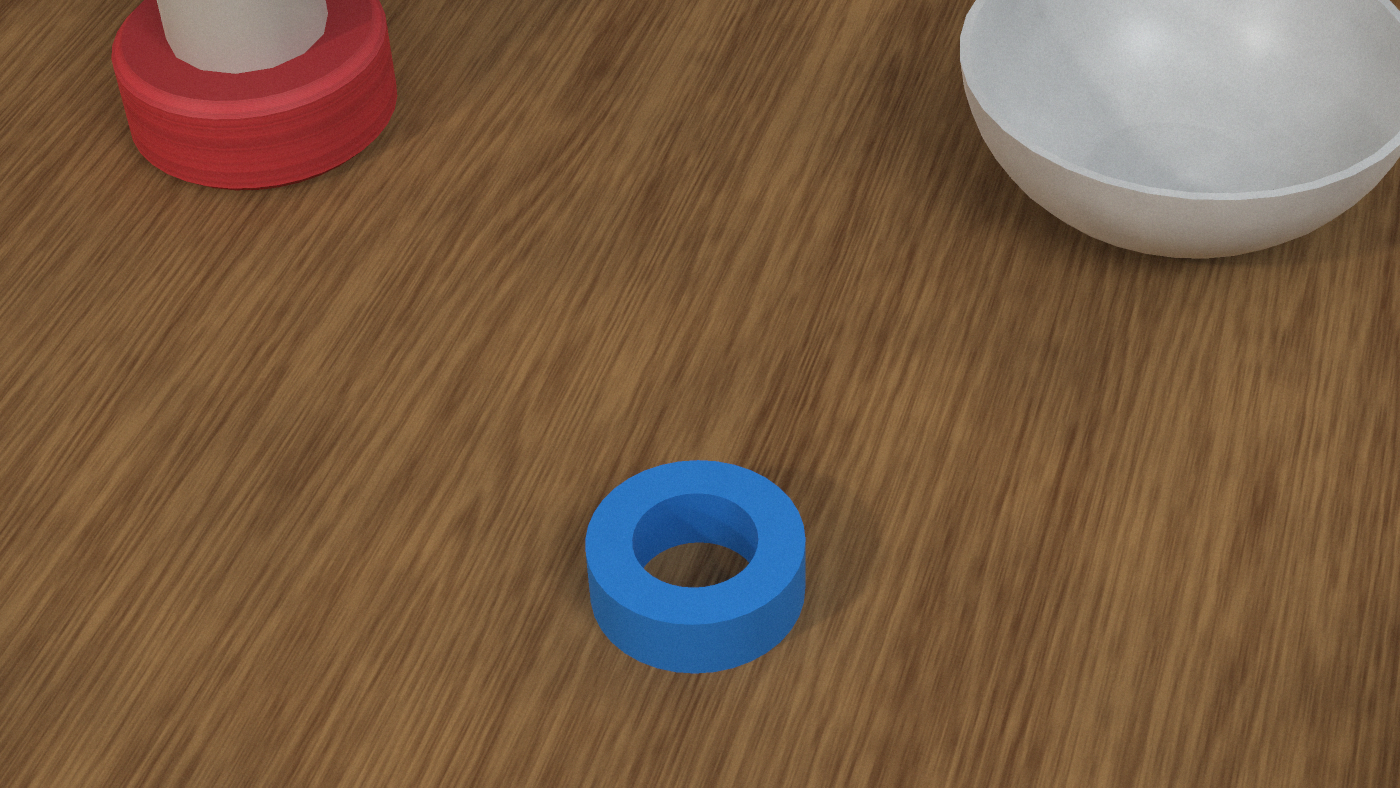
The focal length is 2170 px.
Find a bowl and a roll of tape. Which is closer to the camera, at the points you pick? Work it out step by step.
Bowl: at (1188, 114), depth: about 69.3 cm
Roll of tape: at (696, 614), depth: about 53.2 cm
Depths: 53.2 < 69.3
Closer: roll of tape
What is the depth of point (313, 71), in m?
0.673
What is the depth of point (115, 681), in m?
0.547
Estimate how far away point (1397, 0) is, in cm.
189.7
